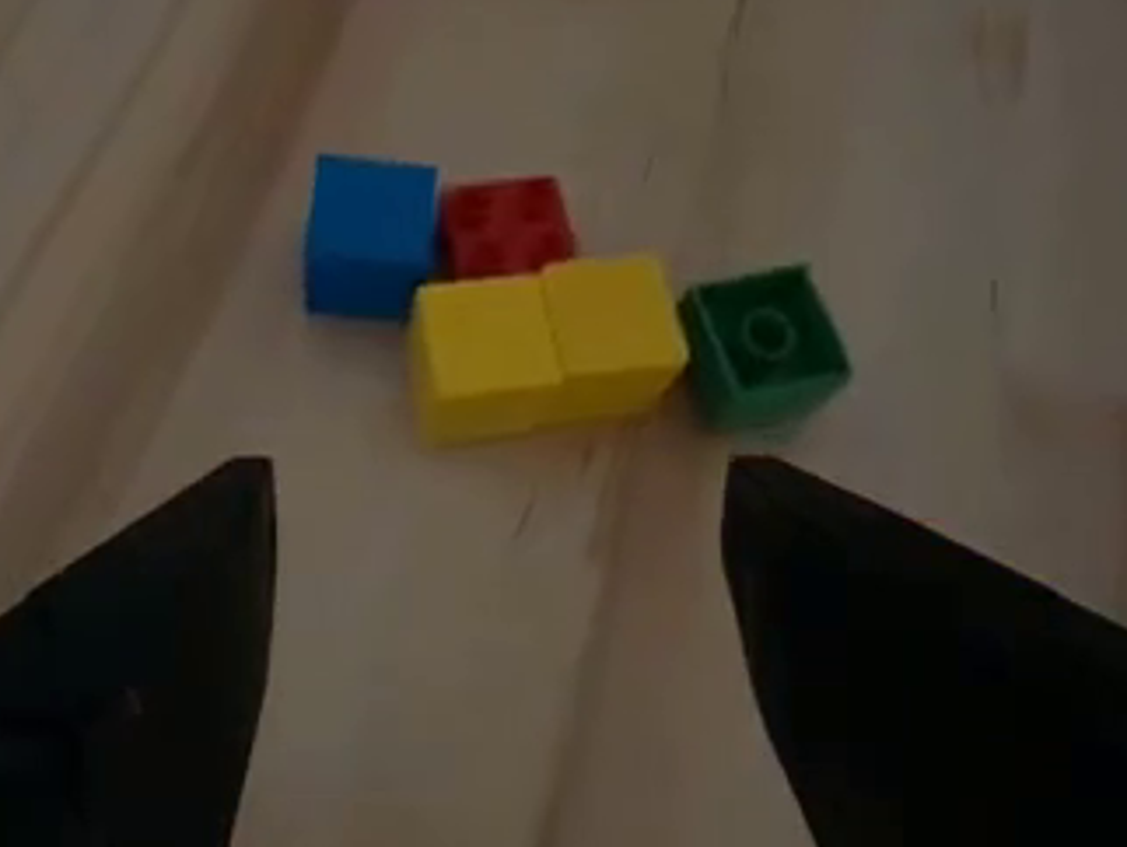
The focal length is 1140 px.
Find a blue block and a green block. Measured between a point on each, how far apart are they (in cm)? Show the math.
Blue block: at (372, 222), depth ≈ 27.7 cm
Green block: at (768, 372), depth ≈ 27.8 cm
Offset across the image ≈ 10.4 cm
Depth offset = 27.8 - 27.7 = 0.1 cm
Straight-line distance = √(offset across the image² + depth offset²) = √(10.4² + 0.1²) = 10.4 cm
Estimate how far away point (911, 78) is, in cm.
35.2
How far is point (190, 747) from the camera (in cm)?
7.9
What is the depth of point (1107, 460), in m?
0.295
